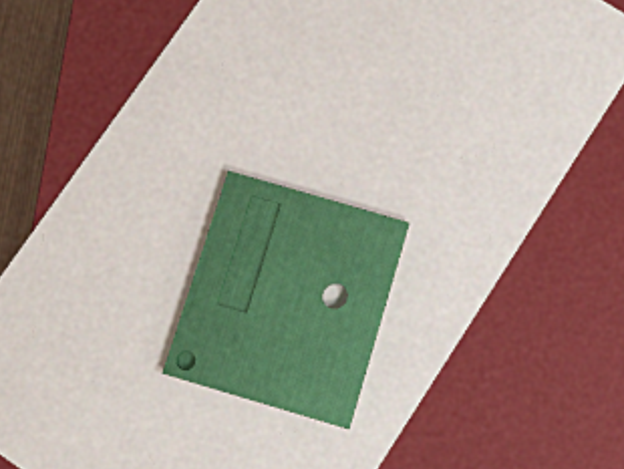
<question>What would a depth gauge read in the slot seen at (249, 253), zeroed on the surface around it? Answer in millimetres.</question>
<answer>3</answer>
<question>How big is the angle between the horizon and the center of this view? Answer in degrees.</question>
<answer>80</answer>
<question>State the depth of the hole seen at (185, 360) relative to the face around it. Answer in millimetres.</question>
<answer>7</answer>
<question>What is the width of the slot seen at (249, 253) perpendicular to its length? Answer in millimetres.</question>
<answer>18</answer>
